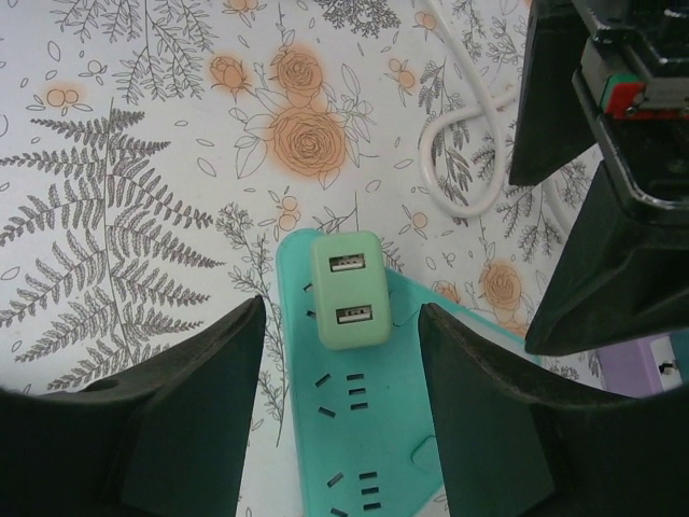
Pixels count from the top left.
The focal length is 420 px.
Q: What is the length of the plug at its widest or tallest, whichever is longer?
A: 4.0 centimeters
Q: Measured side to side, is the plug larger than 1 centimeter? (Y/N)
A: Y
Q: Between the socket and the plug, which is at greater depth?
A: the socket
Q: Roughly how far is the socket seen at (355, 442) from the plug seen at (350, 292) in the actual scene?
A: 7.5 centimeters
